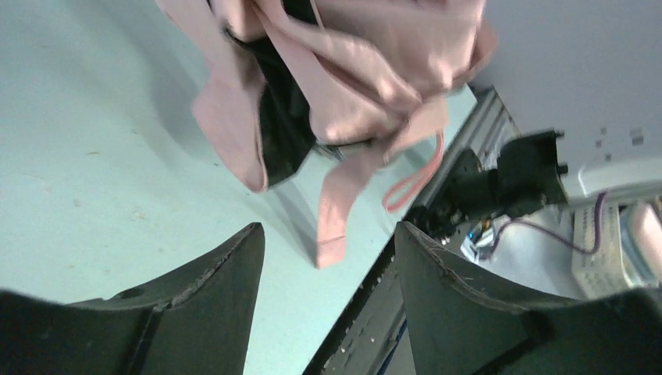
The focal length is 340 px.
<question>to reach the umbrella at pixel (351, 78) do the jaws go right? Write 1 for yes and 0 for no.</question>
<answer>1</answer>
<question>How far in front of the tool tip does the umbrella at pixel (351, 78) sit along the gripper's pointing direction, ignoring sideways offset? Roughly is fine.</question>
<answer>6 cm</answer>
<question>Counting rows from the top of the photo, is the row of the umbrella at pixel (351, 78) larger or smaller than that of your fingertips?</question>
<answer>smaller</answer>
